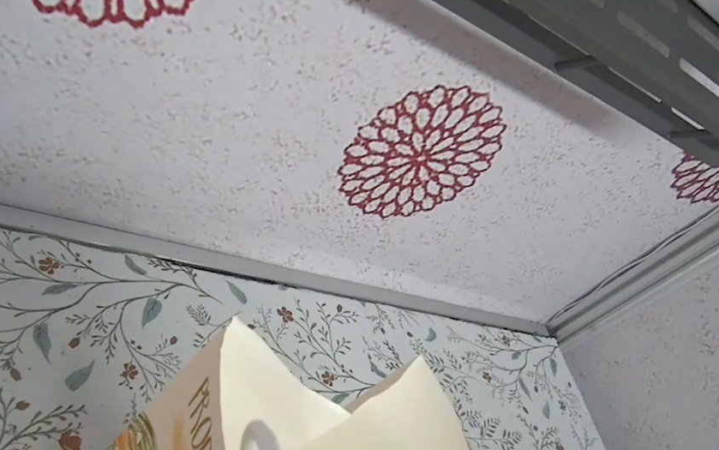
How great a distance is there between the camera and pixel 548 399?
808 mm

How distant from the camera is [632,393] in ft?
2.910

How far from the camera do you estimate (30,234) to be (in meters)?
0.462

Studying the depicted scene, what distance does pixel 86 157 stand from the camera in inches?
19.12

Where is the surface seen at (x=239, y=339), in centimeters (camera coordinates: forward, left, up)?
(20.2, 4.5, -3.9)

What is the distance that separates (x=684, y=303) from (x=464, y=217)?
37.7 cm

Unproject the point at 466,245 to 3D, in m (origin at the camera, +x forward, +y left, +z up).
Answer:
(0.755, -0.128, -0.028)

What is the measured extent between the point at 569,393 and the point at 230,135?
612mm

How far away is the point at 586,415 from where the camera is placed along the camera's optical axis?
84.6 centimetres

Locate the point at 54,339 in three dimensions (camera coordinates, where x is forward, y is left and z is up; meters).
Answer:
(0.422, 0.243, -0.085)

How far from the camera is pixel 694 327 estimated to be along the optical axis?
847 mm

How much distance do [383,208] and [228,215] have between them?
17.4cm

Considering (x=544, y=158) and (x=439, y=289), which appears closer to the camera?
(x=544, y=158)

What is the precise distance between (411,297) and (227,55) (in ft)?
1.323

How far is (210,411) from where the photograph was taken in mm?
188

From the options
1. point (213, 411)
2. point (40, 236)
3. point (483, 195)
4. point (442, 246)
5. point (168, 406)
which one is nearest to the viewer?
point (213, 411)

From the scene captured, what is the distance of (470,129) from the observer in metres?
0.603

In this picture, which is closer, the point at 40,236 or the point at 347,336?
the point at 40,236

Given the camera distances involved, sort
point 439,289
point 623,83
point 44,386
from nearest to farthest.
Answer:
point 44,386 → point 623,83 → point 439,289

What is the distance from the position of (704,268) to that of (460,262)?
0.341 meters

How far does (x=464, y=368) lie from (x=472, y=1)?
482 millimetres

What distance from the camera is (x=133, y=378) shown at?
444 mm

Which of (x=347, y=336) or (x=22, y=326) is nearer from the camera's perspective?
(x=22, y=326)
